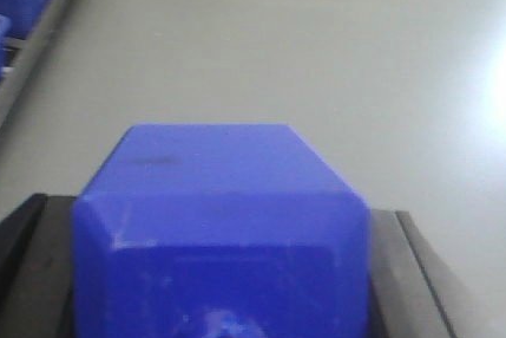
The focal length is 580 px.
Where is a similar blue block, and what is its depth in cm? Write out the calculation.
Pixel: (222, 239)
Edges: (74, 276), (367, 276)
Span in the image = 367 - 74 = 293 px
Real span ≈ 4.5 cm
Depth = focal length × real span / span in the image = 580 × 4.5 / 293 = 8.9 cm
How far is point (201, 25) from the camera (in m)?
2.155
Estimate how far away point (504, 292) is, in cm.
128.8
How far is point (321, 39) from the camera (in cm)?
210.1
